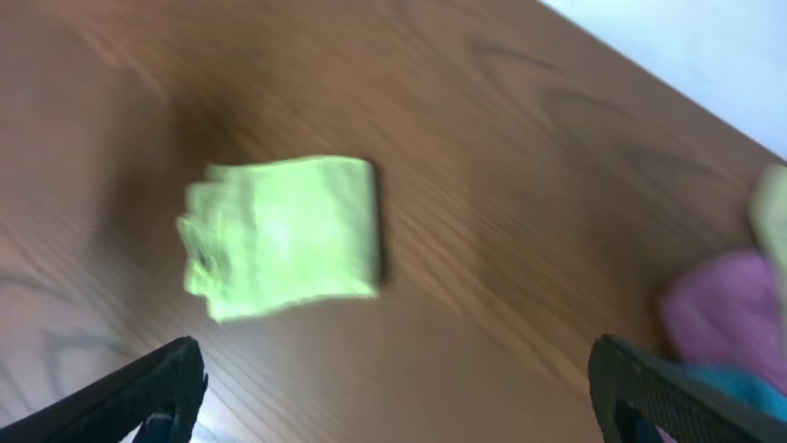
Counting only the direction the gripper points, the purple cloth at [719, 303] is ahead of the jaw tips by 0.23 meters.
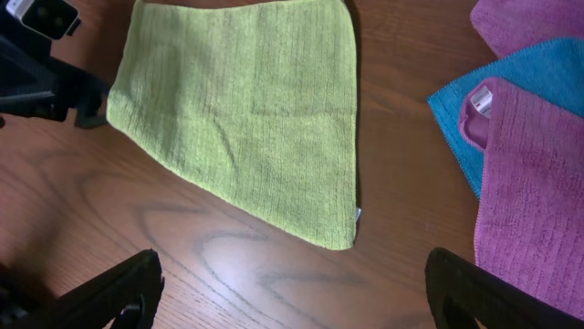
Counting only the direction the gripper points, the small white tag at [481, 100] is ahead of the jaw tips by 0.21 meters.
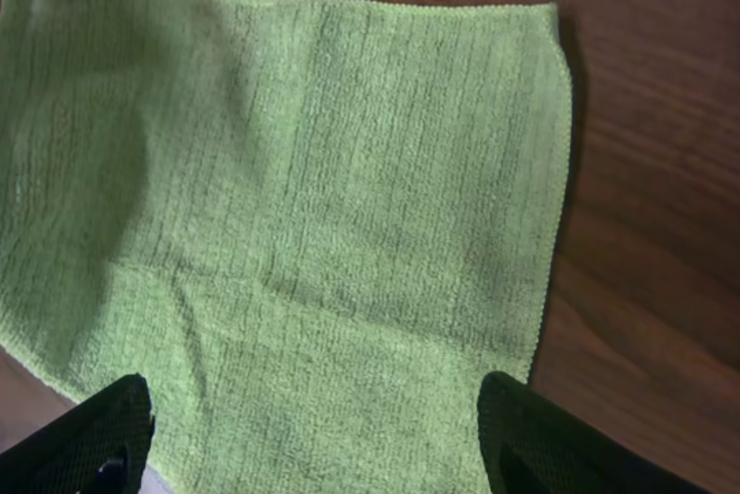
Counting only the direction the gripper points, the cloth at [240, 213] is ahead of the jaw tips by 0.14 meters.
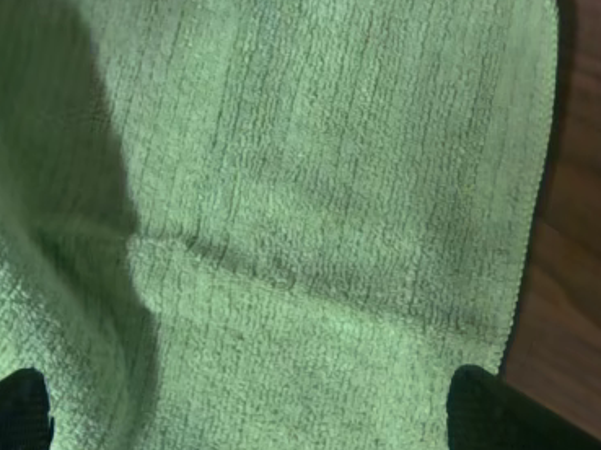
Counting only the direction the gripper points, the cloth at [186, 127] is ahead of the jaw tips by 0.15 meters.
